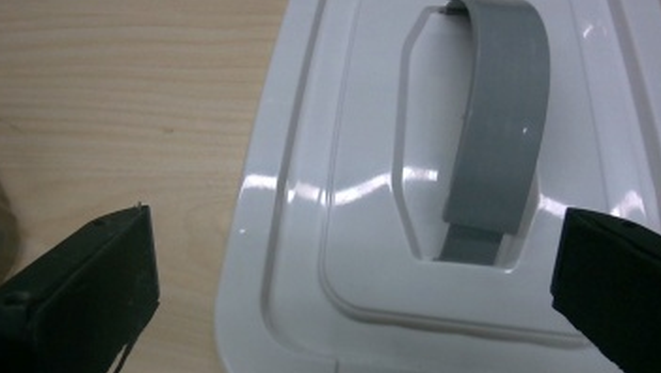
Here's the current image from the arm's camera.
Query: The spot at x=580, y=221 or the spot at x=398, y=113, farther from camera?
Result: The spot at x=398, y=113
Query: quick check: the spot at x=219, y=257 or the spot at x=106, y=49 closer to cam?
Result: The spot at x=219, y=257
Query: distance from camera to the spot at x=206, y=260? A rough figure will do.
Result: 6in
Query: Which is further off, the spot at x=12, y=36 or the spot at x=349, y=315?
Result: The spot at x=12, y=36
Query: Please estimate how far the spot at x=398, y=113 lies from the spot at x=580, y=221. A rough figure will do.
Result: 4in
